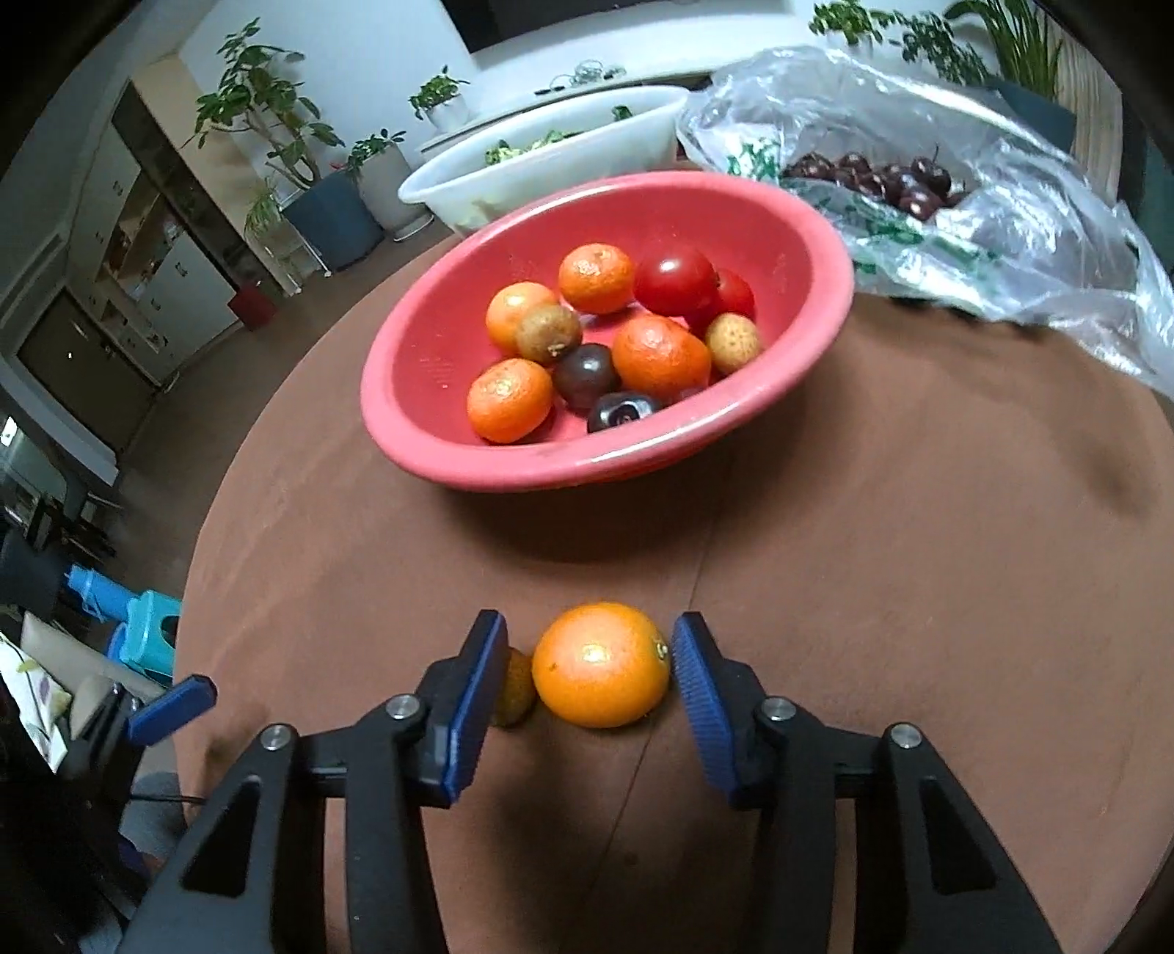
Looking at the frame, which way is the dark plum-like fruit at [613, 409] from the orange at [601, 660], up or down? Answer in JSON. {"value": "up"}
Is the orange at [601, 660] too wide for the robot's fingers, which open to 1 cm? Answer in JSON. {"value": true}
